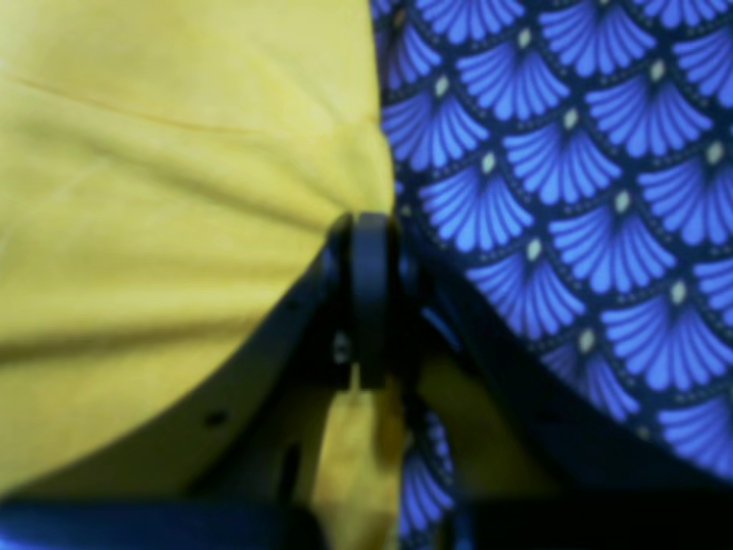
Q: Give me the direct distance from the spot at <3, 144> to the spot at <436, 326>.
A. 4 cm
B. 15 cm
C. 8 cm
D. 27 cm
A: B. 15 cm
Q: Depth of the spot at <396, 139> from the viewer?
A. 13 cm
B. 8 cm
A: A. 13 cm
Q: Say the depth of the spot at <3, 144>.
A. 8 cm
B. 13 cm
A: B. 13 cm
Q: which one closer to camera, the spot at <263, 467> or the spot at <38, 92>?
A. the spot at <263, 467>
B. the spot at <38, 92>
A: A. the spot at <263, 467>
